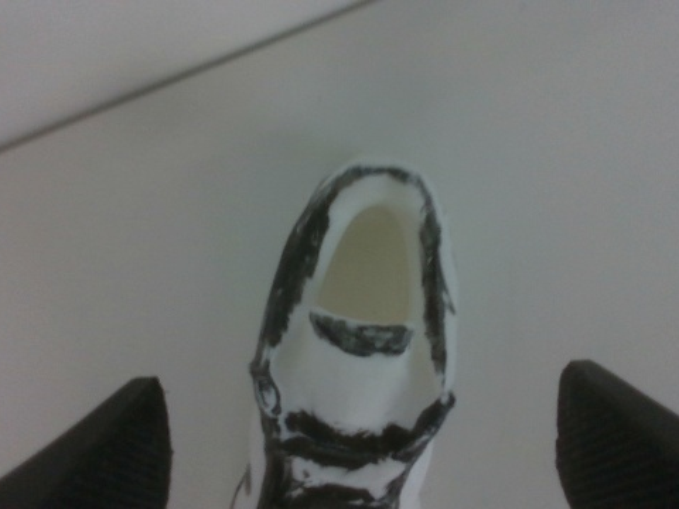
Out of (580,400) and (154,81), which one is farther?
(154,81)

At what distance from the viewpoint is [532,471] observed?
20.8cm

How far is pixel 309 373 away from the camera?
14.8 centimetres

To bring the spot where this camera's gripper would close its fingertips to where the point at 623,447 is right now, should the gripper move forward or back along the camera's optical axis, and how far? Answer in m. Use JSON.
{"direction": "back", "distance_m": 0.024}

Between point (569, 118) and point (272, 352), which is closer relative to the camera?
point (272, 352)

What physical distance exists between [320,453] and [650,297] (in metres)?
0.13

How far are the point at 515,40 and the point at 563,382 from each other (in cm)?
16.8

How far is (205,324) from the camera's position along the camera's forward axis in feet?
0.73

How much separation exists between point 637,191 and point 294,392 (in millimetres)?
149

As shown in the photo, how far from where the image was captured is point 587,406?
10.5 centimetres

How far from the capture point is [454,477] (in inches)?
8.24

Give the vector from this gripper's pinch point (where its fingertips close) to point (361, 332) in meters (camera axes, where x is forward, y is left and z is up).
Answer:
(0.030, 0.000, 0.013)

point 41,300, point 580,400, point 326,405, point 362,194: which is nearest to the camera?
point 580,400

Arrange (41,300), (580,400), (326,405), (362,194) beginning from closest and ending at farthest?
(580,400)
(326,405)
(362,194)
(41,300)

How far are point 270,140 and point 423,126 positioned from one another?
2.23 inches

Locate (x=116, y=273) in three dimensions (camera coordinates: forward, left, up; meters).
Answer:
(0.228, 0.079, -0.007)

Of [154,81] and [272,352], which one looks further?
[154,81]

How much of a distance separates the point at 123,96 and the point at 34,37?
4.3 cm

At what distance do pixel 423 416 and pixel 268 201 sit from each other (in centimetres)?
10.9

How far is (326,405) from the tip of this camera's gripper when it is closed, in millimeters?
29

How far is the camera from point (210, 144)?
23.8 centimetres

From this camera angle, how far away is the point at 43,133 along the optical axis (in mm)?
240

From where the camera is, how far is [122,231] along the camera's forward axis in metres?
0.23

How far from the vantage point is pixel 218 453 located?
0.705 ft

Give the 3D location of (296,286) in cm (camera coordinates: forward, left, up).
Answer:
(16.0, 1.1, -0.8)

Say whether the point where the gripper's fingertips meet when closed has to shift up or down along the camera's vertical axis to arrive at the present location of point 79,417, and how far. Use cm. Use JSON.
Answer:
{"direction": "down", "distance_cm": 2.4}

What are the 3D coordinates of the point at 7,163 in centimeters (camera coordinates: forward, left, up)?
(23.7, 12.1, 3.3)
